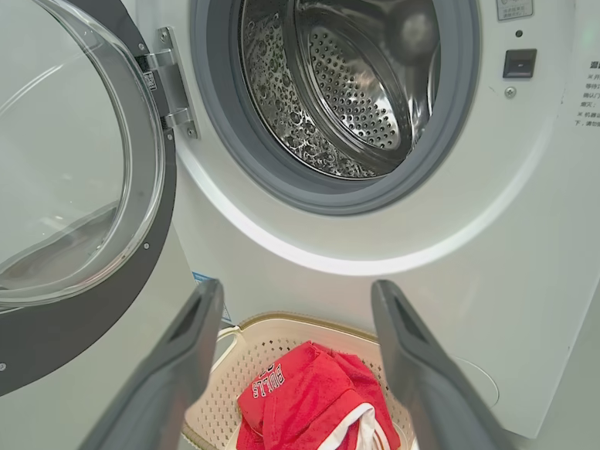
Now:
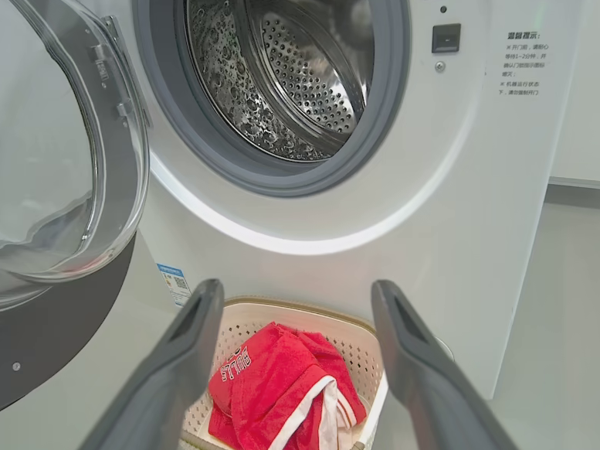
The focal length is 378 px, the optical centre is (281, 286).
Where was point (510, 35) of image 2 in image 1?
[592, 65]
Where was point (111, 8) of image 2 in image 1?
[168, 20]
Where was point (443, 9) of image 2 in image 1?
[519, 34]
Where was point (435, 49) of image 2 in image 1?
[507, 74]
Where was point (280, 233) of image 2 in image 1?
[322, 250]
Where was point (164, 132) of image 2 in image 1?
[211, 143]
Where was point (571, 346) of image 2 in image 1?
out of view
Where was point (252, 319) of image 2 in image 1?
[286, 336]
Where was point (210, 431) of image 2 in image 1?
[237, 448]
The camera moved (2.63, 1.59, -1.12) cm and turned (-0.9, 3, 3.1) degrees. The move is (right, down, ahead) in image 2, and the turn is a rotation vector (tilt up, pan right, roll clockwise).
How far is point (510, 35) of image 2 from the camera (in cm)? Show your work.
Match in image 1: (592, 65)
Lens distortion: too large to triangulate
Depth by eye ≈ 27.5 cm
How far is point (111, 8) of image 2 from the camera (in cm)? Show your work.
Match in image 1: (168, 20)
Lens distortion: too large to triangulate
Depth by eye ≈ 42.3 cm
